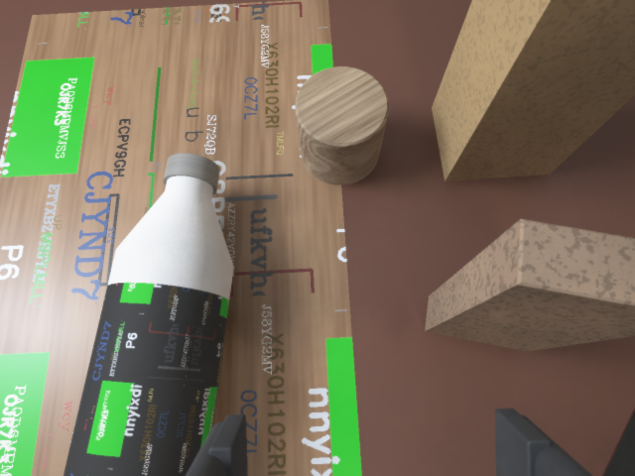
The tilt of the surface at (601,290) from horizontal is 0°.
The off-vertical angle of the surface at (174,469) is 41°.
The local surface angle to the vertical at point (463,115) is 0°.
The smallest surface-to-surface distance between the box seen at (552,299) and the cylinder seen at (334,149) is 0.085 meters.
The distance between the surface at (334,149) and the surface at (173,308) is 0.117 meters.
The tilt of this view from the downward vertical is 19°.
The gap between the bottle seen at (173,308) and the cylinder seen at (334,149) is 0.051 meters.
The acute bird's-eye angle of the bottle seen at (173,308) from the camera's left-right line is 86°.
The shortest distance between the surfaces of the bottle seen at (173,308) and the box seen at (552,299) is 0.109 meters.
